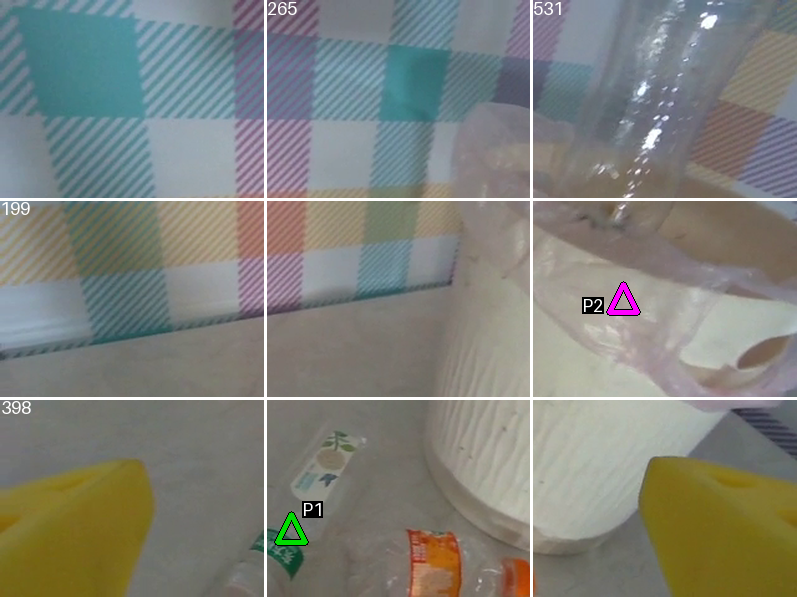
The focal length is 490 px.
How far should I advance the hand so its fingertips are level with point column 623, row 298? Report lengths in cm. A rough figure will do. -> ~17 centimetres
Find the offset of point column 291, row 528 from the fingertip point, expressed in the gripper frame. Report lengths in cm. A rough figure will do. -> Left by 8 centimetres, then down by 25 centimetres, then forward by 19 centimetres
